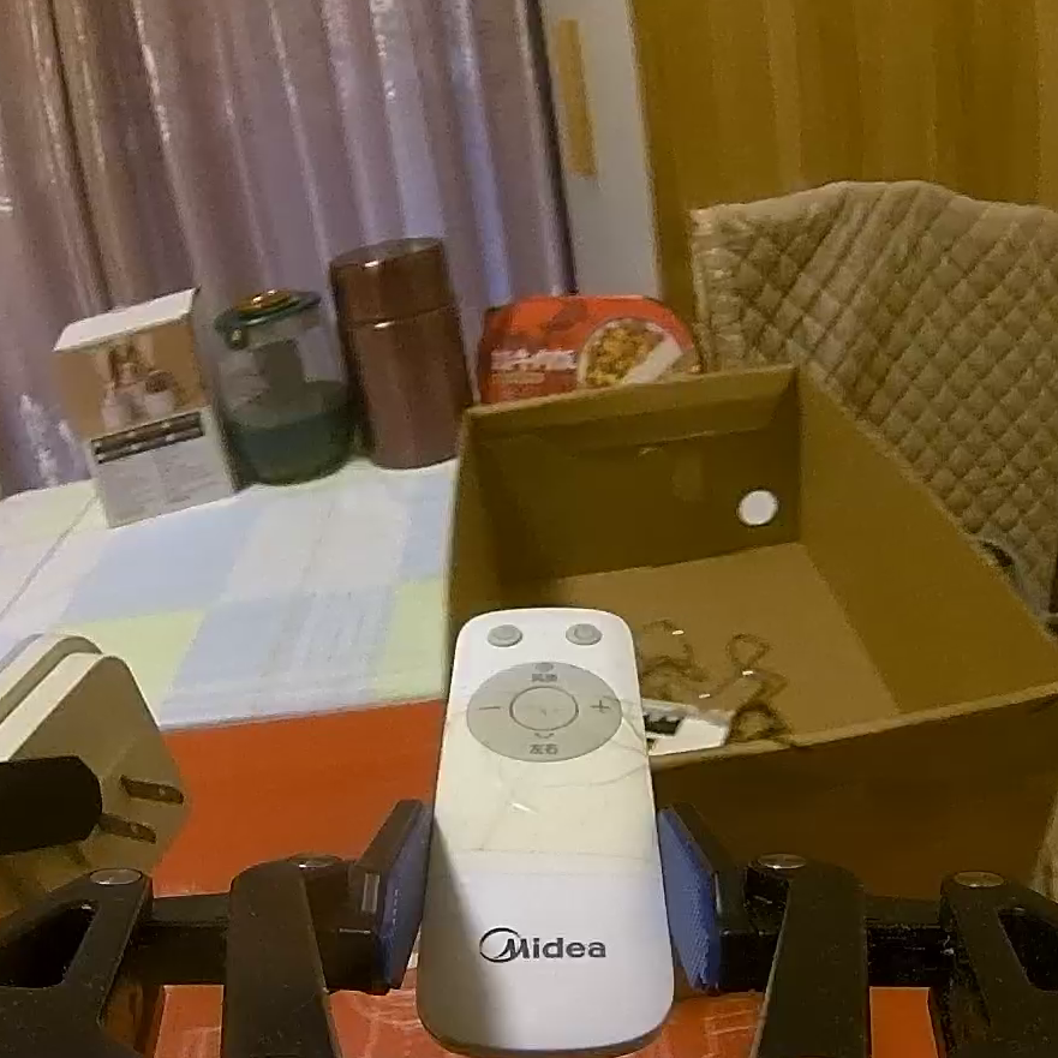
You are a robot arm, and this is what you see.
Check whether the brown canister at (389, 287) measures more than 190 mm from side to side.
No
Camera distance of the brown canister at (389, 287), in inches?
Around 28.7 in
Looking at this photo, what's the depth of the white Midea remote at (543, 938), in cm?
Around 12.4 cm
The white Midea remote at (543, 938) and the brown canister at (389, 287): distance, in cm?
Around 69.6 cm
